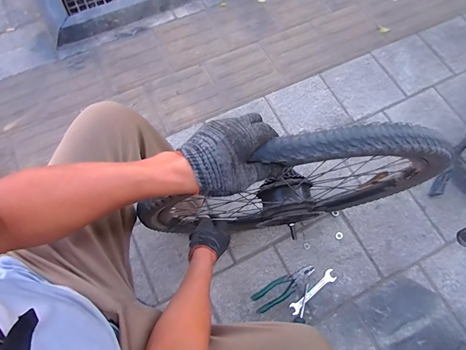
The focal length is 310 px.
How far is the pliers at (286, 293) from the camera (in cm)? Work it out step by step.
Edge pixels: (253, 300), (311, 265)
True span across the line of sight: about 20.3 cm
Span in pixels = sqrt((311 - 253)^2 + (300 - 265)^2) = 68 px
Distance = focal length * true span / span in pixels = 310 * 20.3 / 68 = 92.5 cm
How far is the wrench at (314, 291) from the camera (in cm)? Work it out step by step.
Edge pixels: (291, 308), (333, 269)
True span across the line of sight: about 17.1 cm
Span in pixels = sqrt((333 - 291)^2 + (308 - 269)^2) = 57 px
Distance = focal length * true span / span in pixels = 310 * 17.1 / 57 = 93.0 cm
